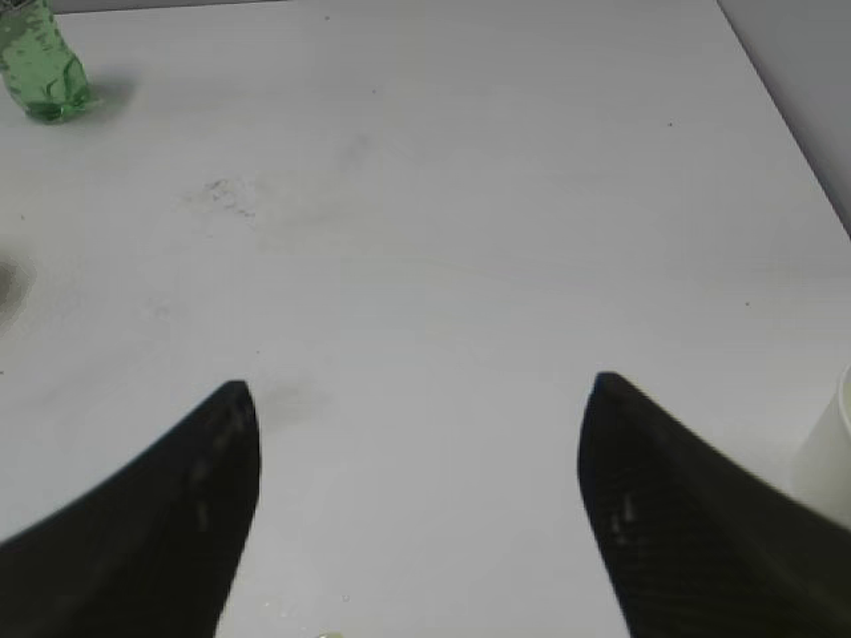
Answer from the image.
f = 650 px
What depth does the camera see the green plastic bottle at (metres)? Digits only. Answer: 0.512
